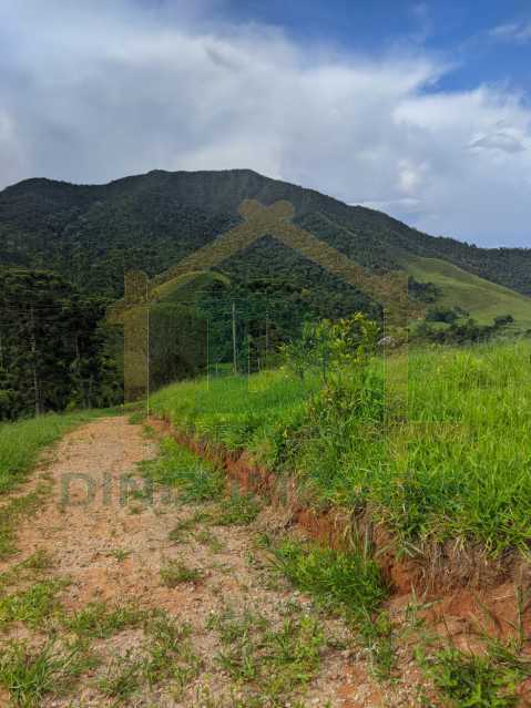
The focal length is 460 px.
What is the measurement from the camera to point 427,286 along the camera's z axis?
970 cm

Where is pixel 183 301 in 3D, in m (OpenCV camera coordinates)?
(-2.76, -1.75, 15.43)

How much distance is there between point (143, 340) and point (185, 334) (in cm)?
428

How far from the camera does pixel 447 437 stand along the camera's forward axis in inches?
105

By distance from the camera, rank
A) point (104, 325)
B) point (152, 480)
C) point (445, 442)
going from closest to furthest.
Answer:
point (445, 442) < point (152, 480) < point (104, 325)

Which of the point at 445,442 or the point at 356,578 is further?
the point at 445,442

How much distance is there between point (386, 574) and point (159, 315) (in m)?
14.9

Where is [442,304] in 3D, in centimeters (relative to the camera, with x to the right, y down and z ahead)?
(309, -87, 800)

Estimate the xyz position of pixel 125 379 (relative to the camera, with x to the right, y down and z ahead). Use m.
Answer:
(-6.80, 1.24, 22.34)

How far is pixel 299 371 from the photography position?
434 cm

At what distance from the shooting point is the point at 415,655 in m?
1.72

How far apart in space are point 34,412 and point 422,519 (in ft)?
75.8

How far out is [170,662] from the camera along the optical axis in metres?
1.86

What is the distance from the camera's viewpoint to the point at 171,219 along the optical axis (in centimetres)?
3859

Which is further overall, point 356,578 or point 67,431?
point 67,431

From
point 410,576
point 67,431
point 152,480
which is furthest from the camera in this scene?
point 67,431

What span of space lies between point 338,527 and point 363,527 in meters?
0.20

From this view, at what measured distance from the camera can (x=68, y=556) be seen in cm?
302

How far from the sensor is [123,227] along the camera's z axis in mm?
41594

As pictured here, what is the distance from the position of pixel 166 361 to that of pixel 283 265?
6.29 metres

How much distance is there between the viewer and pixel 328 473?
284 centimetres

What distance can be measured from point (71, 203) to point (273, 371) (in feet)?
173

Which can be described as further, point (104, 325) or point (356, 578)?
point (104, 325)
